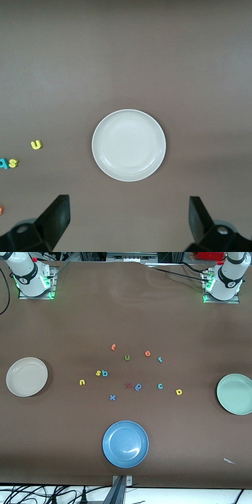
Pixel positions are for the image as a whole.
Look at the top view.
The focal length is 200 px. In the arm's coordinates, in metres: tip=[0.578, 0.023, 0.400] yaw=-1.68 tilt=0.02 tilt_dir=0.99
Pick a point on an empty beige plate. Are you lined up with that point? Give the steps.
Empty beige plate: at (128, 145)
Where the gripper would land: (141, 132)
Gap right in the picture: about -0.035 m
Gap up in the picture: about -0.036 m
Picture right, in the arm's axes = (cos(yaw), sin(yaw)) = (cos(-1.68), sin(-1.68)) = (-0.109, -0.994)
Picture up, in the arm's axes = (-sin(yaw), cos(yaw)) = (0.994, -0.109)
Move = gap right * picture right + gap up * picture up = -0.035 * (-0.109, -0.994) + (-0.036) * (0.994, -0.109) = (-0.032, 0.039) m
New position = tip + move = (0.578, 0.023) + (-0.032, 0.039) = (0.546, 0.062) m
Distance to move = sqrt((-0.032)^2 + 0.039^2) = 0.050 m
Lined up (within 0.02 m)? 0.050 >= 0.02, so no
